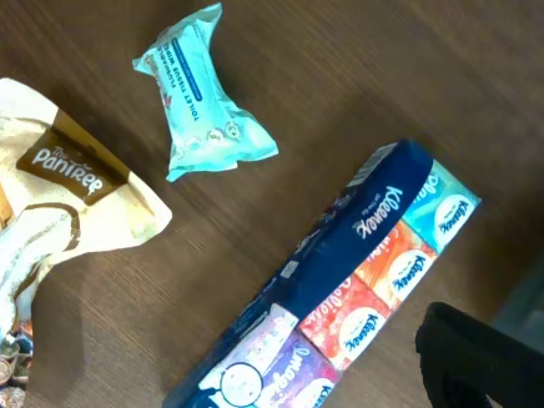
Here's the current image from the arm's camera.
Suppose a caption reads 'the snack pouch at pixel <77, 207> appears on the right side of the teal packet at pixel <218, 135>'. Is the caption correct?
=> no
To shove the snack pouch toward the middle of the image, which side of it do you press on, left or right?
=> left
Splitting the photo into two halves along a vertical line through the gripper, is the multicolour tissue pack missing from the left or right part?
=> left
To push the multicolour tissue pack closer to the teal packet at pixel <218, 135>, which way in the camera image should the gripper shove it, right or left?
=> left
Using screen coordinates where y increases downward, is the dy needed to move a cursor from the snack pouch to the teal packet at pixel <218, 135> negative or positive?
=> negative
